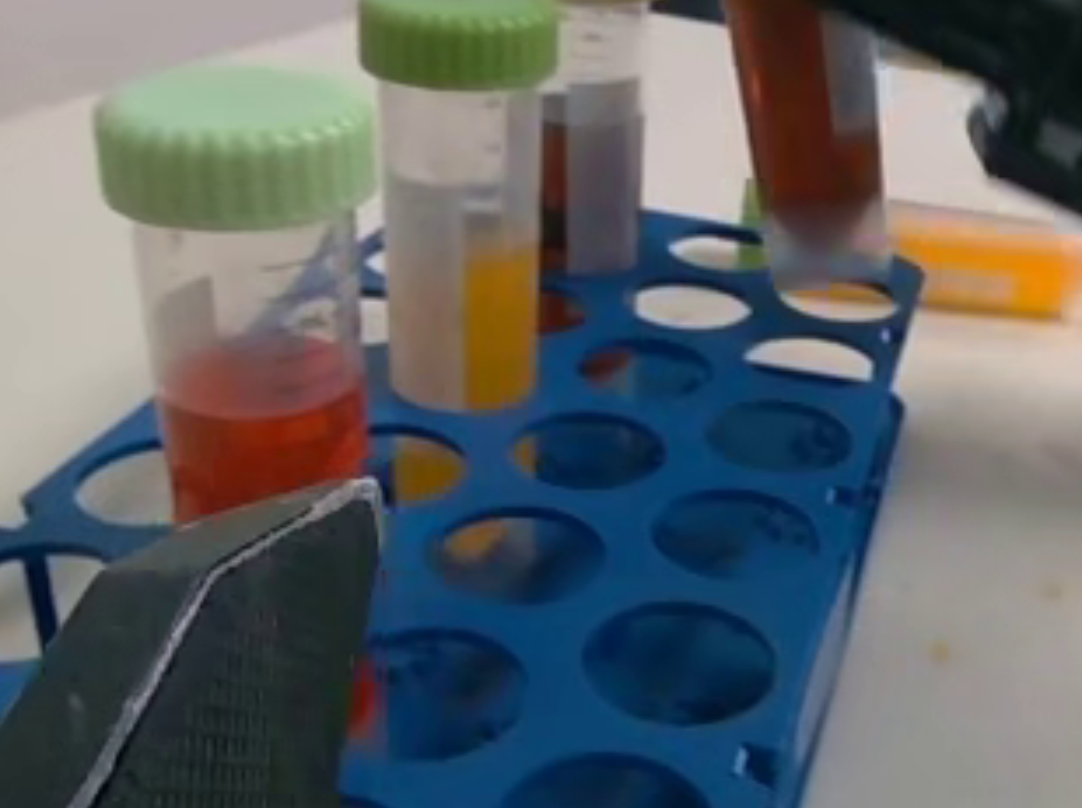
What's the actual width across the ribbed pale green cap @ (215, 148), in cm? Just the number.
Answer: 3.3
